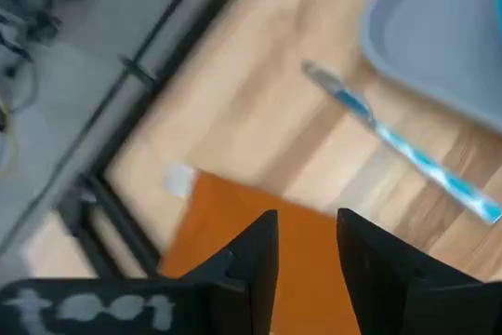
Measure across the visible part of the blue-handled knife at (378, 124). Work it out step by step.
True size ≈ 24.1 cm
Endpoints: (302, 64), (500, 219)
Size in pixels = √((500 - 302)² + (219 - 64)²) = 251 px
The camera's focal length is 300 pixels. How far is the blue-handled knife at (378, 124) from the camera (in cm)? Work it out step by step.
Distance from the camera = focal length · true size / size in pixels = 300 · 24.1 / 251 = 28.8 cm
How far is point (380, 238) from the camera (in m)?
0.080
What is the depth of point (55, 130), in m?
2.007
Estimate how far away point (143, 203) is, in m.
0.385
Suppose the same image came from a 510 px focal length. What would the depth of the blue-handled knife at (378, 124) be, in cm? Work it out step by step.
Distance from the camera = focal length · true size / size in pixels = 510 · 24.1 / 251 = 49.0 cm
